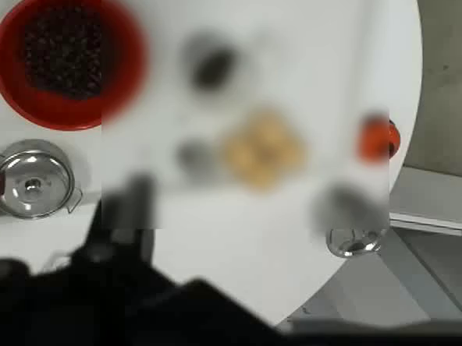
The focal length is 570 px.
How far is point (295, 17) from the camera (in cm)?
71.2
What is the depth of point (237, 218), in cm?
83.9
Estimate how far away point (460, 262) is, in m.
1.594
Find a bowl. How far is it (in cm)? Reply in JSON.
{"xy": [8, 49], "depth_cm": 62.6}
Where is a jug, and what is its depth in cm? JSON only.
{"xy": [213, 65], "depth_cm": 71.4}
